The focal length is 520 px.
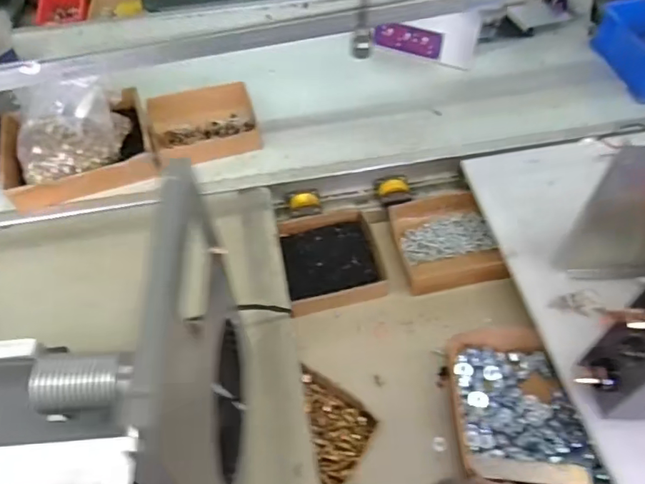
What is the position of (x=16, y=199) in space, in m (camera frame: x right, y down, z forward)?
(-0.463, -0.064, 0.799)

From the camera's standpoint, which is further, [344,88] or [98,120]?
[344,88]

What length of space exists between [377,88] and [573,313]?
54.9 cm

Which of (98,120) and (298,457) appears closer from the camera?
(298,457)

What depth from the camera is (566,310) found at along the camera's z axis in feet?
2.379

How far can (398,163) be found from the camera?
87.8cm

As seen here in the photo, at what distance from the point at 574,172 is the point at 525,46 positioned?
1.139ft

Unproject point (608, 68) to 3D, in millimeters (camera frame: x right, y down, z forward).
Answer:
(552, -334, 998)

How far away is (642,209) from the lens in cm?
71.0

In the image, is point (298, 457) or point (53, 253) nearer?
point (298, 457)

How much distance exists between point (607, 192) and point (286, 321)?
43.3 cm

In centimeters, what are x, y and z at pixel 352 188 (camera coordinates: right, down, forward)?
(5.2, -9.3, 89.7)

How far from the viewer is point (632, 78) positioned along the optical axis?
0.953 m

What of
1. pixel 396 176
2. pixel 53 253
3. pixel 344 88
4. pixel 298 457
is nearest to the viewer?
pixel 298 457

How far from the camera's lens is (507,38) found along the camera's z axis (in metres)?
1.084

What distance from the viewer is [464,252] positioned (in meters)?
0.850

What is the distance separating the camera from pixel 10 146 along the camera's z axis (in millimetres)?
840

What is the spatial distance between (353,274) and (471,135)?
32.4 cm

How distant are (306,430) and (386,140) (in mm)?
512

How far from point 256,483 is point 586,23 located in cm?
106.0

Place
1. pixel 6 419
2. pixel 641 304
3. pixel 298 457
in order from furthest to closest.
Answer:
pixel 6 419
pixel 298 457
pixel 641 304

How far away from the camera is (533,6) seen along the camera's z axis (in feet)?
3.613

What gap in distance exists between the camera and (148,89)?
0.959 m
